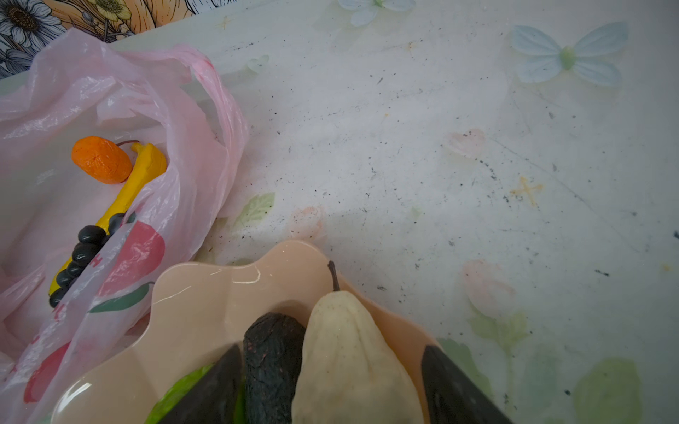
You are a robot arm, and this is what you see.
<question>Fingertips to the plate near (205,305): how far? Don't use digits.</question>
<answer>thirteen centimetres</answer>
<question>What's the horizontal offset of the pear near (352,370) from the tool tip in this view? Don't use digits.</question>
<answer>right one centimetre</answer>
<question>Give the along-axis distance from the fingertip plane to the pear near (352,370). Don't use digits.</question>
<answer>one centimetre</answer>
